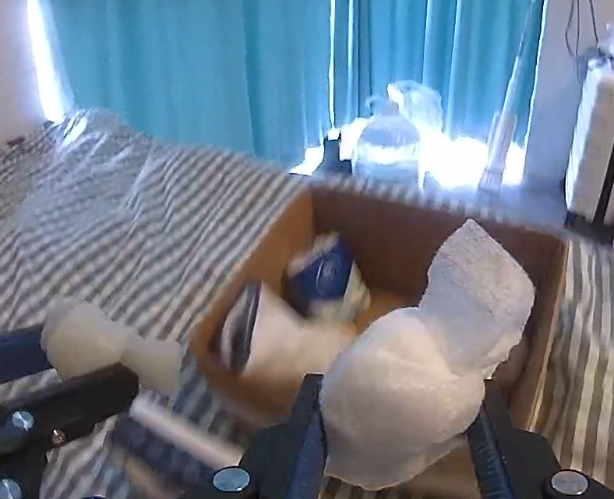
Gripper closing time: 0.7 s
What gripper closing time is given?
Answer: The gripper closing time is 0.7 s.
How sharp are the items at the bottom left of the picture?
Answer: They look blurred, as if by motion.
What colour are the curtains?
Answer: Teal blue
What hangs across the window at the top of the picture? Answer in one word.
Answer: Curtains
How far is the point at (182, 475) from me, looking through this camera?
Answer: 262 millimetres
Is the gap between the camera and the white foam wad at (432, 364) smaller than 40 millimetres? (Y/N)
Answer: N
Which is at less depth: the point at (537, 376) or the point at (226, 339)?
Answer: the point at (537, 376)
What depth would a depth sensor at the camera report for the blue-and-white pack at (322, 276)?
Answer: 395 millimetres
